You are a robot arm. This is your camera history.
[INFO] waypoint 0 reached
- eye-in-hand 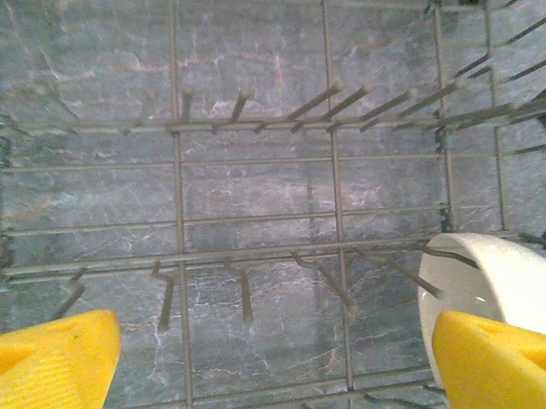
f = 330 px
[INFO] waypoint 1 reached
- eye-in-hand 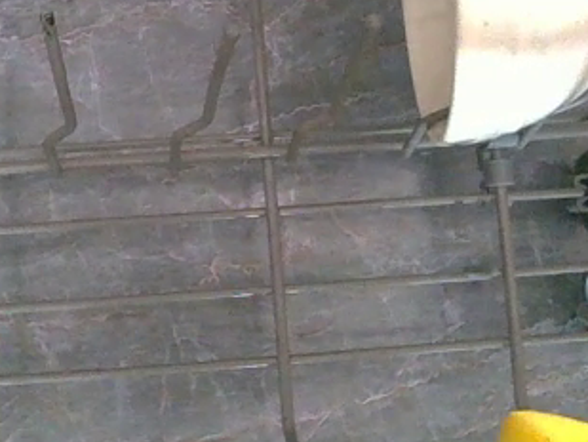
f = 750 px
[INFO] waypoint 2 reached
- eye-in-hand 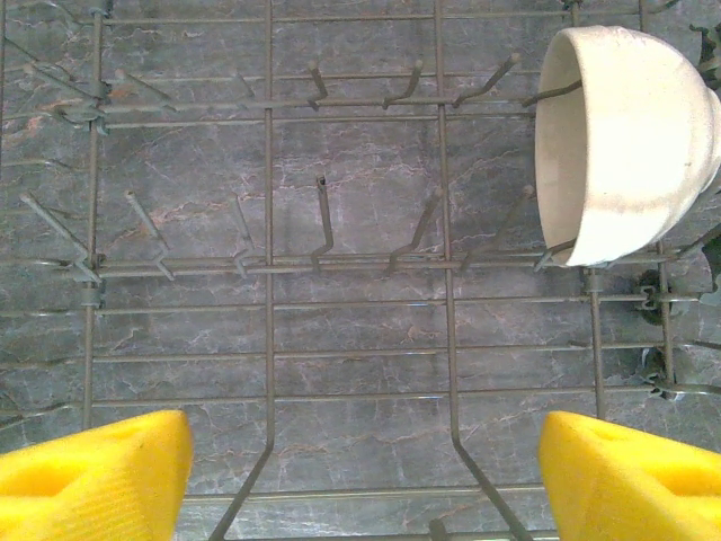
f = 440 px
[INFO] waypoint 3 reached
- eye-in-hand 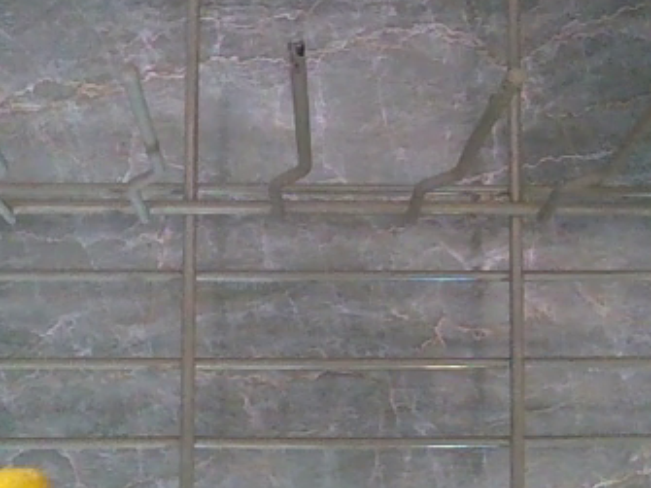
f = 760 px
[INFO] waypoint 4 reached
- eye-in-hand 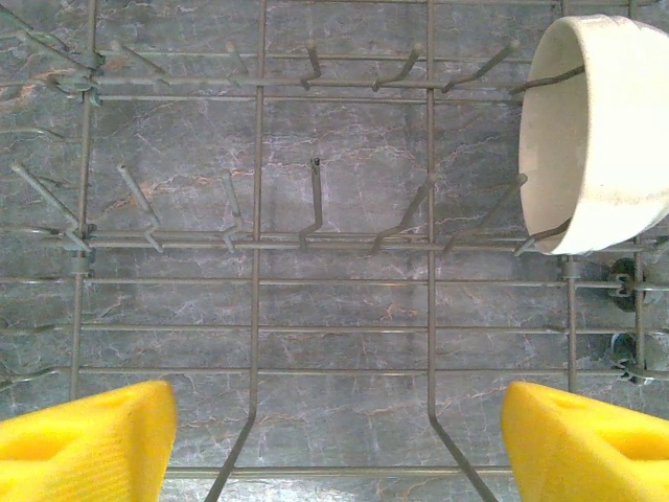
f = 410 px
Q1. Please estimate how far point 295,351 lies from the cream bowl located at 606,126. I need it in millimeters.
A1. 218

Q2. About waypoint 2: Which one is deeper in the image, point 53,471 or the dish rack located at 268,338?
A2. dish rack located at 268,338

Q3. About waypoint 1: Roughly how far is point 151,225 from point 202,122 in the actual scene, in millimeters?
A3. 48

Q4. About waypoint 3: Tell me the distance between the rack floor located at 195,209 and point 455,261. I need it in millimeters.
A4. 99

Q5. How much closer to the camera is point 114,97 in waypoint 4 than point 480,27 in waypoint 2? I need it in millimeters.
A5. 57

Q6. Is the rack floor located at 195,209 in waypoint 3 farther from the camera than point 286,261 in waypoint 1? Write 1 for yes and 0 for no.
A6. 0

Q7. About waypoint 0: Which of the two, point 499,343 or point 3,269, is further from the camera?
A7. point 3,269

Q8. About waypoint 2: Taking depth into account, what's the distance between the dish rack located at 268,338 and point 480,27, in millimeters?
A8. 266

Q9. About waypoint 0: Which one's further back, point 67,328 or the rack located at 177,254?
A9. rack located at 177,254

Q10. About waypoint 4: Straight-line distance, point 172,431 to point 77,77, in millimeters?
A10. 242

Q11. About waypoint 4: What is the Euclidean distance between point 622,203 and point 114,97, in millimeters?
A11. 290

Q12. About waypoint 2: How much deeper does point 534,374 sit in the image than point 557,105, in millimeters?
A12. 40

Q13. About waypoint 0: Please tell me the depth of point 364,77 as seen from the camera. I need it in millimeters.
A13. 284

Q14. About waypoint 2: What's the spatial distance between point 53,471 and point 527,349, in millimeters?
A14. 270

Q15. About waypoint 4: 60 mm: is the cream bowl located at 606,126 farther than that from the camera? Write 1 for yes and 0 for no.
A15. 1

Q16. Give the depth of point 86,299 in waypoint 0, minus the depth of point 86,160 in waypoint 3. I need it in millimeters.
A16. -50

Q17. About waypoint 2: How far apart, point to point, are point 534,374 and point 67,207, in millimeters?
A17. 341

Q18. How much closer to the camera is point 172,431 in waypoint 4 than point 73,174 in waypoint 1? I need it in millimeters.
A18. 207

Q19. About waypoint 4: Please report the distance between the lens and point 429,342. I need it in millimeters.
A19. 251

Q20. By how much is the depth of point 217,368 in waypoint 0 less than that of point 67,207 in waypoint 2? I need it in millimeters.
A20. 53

